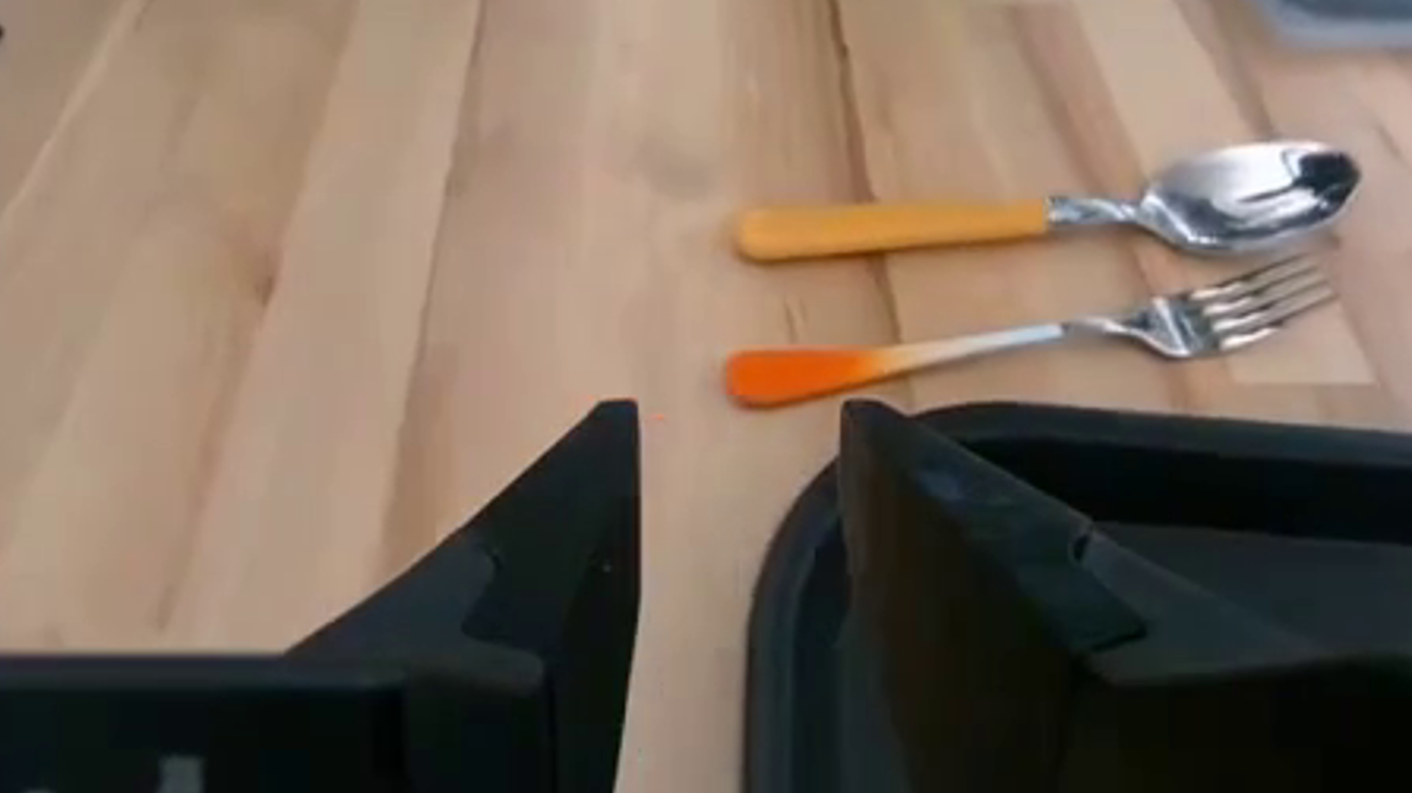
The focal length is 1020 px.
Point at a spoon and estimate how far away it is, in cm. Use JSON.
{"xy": [1243, 197], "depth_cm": 31.9}
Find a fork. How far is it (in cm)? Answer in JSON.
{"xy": [1208, 320], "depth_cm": 29.9}
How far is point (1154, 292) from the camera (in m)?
0.306
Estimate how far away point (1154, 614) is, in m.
0.061
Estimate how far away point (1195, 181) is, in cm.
32.8
